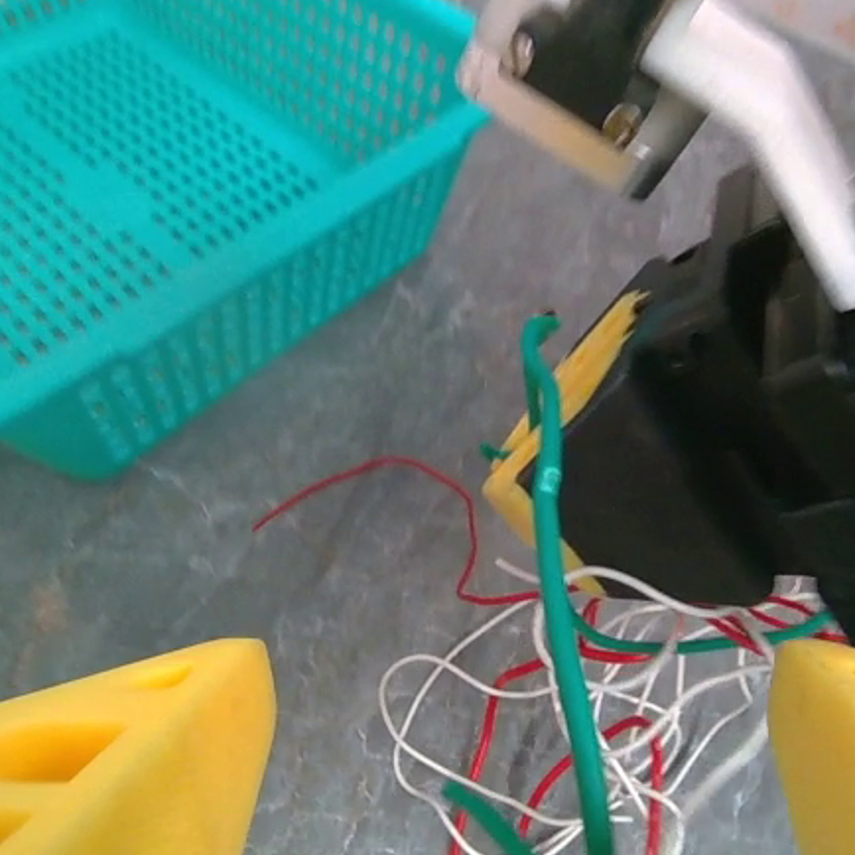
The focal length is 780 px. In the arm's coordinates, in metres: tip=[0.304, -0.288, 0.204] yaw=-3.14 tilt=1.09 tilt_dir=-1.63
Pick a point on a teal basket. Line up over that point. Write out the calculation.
Teal basket: pixel (176, 131)
Where the gripper would land: (460, 850)
Offset right in the image ≈ -0.169 m
Offset up in the image ≈ 0.338 m
Image right, in the arm's axes = (cos(yaw), sin(yaw)) = (cos(-3.14), sin(-3.14)) = (-1.000, -0.002)
Image up, in the arm's axes = (-sin(yaw), cos(yaw)) = (0.002, -1.000)
Move = offset right × image right + offset up × image up = -0.169 × (-1.000, -0.002) + 0.338 × (0.002, -1.000) = (0.170, -0.338) m
Goal = tip + move = (0.304, -0.288) + (0.170, -0.338) = (0.474, -0.626) m
Distance to move = √(0.170² + (-0.338)²) = 0.378 m
Lined up to begin with (within 0.02 m)? 0.378 ≥ 0.02, so no
